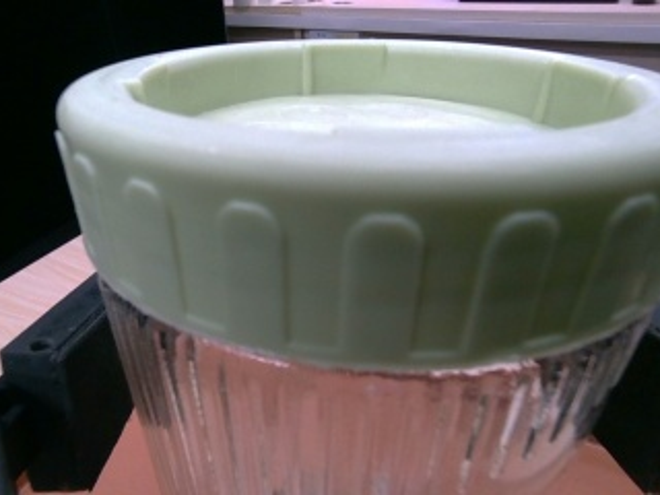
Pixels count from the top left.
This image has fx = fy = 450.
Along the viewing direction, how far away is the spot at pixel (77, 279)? 42.9 cm
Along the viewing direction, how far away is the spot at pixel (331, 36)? 138.9 cm
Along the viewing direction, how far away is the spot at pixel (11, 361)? 6.1 cm
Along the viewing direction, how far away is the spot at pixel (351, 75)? 11.5 cm
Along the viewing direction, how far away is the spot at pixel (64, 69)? 104.5 cm
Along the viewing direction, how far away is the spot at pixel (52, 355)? 6.1 cm
